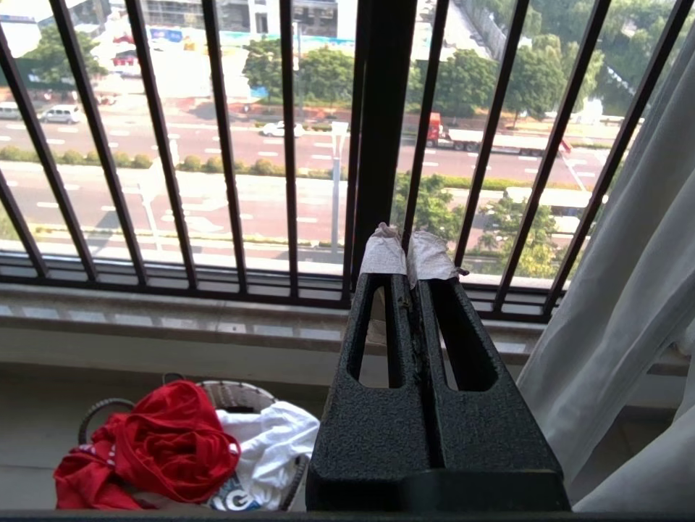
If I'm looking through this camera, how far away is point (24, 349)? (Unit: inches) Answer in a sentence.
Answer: Point (24, 349) appears at a camera distance of 50.8 inches.
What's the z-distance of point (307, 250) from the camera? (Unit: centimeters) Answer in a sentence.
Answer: The z-distance from the camera to point (307, 250) is 117.8 centimeters.
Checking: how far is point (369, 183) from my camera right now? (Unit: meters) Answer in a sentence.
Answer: Relative to the camera, point (369, 183) sits at a depth of 1.010 meters.
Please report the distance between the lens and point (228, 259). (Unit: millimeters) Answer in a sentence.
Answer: Relative to the camera, point (228, 259) sits at a depth of 1206 millimeters.
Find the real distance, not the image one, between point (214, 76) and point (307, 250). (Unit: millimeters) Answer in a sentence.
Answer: Measured point to point, point (214, 76) and point (307, 250) are 458 millimeters apart.
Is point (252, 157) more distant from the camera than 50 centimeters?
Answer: Yes.
